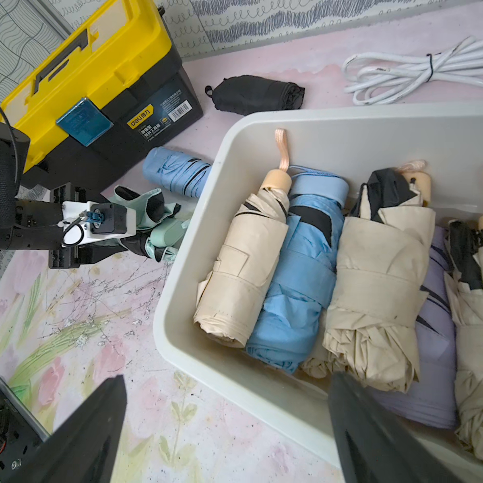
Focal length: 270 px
- If the white storage box at pixel column 417, row 129 were knocked straight sideways toward the farther of the photo's left and right edges, which edge would it head for, left or right?
- Left.
- Pushing the white storage box at pixel column 417, row 129 rightward: does that bring it nearer the image centre?
- No.
